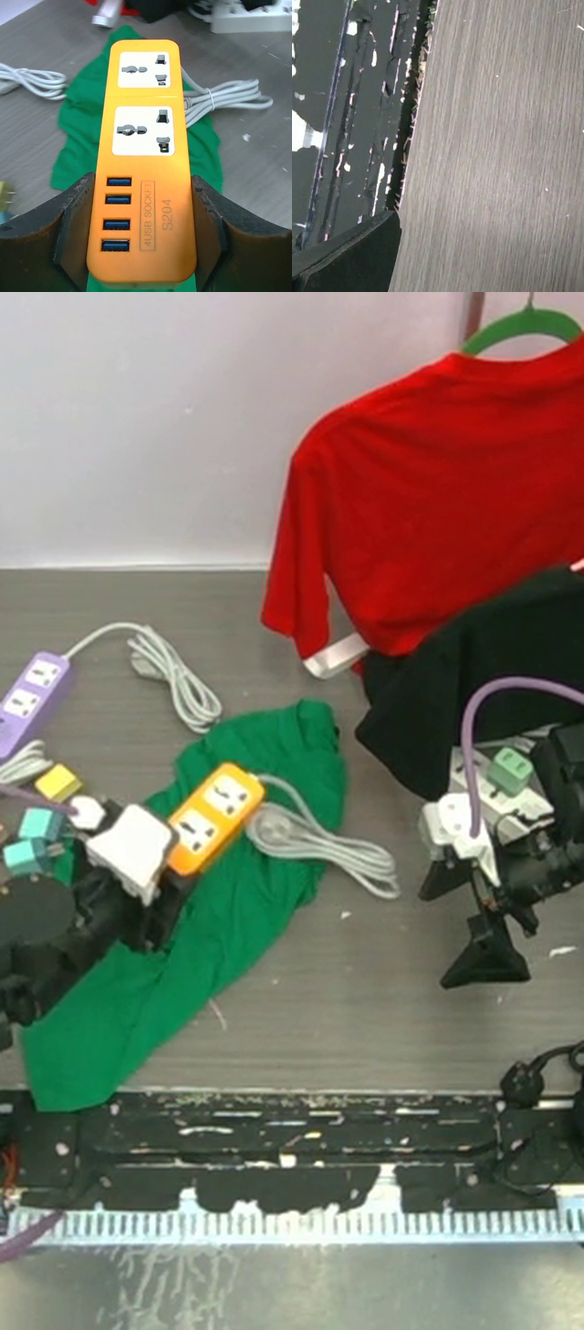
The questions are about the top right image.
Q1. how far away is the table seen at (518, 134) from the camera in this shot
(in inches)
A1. Estimated at 11.1 in.

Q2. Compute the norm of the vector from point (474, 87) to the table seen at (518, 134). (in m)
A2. roughly 0.050 m

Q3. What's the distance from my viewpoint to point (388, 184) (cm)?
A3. I'd estimate 30.9 cm.

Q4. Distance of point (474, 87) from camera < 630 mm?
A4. Yes

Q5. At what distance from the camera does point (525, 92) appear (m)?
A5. Estimated at 0.287 m.

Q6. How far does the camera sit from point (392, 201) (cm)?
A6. 31.0 cm.

